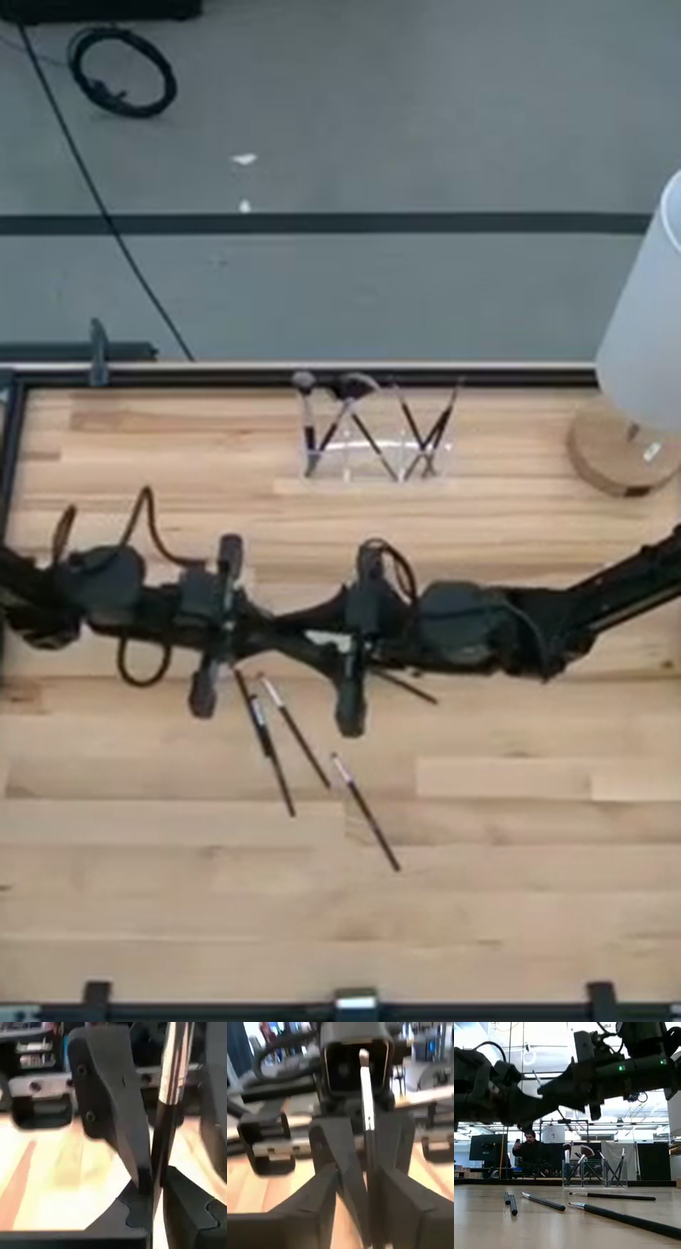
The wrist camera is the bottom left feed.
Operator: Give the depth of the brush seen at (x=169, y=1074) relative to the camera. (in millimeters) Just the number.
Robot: 78
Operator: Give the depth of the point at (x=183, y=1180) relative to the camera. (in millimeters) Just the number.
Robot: 88
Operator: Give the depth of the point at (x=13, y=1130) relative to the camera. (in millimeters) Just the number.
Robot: 512
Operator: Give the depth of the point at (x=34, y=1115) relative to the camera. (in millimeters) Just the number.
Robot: 166
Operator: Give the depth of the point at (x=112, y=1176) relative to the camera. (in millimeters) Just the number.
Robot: 379
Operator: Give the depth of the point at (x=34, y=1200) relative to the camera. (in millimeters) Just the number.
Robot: 328
